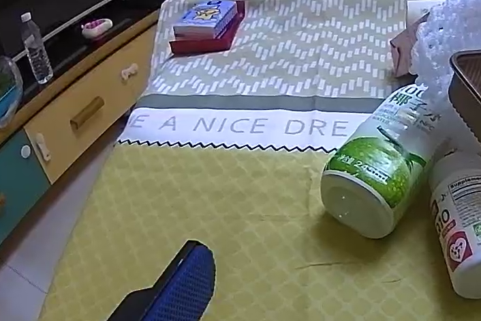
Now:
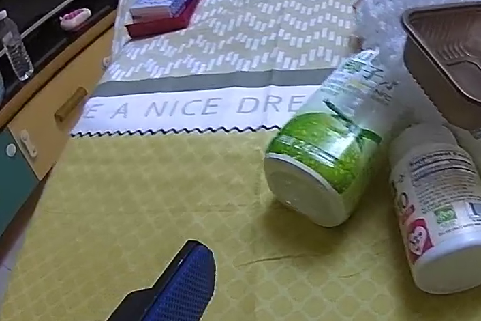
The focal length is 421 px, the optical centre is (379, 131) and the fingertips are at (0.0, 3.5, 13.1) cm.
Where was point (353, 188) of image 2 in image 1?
[402, 205]
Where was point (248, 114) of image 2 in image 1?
[295, 135]
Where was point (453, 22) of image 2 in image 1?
out of view
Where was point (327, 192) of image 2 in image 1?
[381, 206]
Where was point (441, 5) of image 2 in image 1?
[480, 50]
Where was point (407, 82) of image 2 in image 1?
[450, 115]
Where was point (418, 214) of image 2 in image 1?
[459, 227]
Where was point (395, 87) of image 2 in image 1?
[438, 119]
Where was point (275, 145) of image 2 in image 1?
[335, 164]
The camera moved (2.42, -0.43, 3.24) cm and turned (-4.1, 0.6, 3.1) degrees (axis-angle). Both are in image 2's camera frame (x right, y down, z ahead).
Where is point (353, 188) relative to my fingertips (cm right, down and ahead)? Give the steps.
In image 1: (402, 205)
Lens distortion: small
Without the rotation = (402, 205) rotated by (4.1, -0.6, -3.1) degrees = (400, 173)
Disparity in x = 400 − 353 = 47 px
Pixels from centre = 400 − 379 = 21 px
Depth = (focal length × move right − pixels from centre × move ahead) / disparity = (421 × 2.42 − 21 × 3.24) / 47 = (1018.82 − 68.04) / 47 = 950.78 / 47 = 20.2 cm
Right of the camera = (x − centre x) × depth / focal length = (353 − 379) × 20.2 / 421 = -1.2 cm
Down from the camera = (y − centre y) × depth / focal length = (188 − 131) × 20.2 / 421 = 2.7 cm
From the fingertips = (right, down, depth) − fingertips = (-1.2, 2.7, 20.2) − (0.0, 3.5, 13.1) = (-1.2, -0.8, 7.1) cm
Between the fingers? no
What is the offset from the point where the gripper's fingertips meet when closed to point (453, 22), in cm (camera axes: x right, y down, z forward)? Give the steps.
In image 1: out of view, so can't triangulate
Estimated depth ≈ 21.0 cm
Right of the camera ≈ 3.8 cm
Down from the camera ≈ -5.7 cm
From the fingertips = (right, down, depth) − fingertips = (3.8, -5.7, 21.0) − (0.0, 3.5, 13.1) = (3.8, -9.2, 7.9) cm
Between the fingers? no
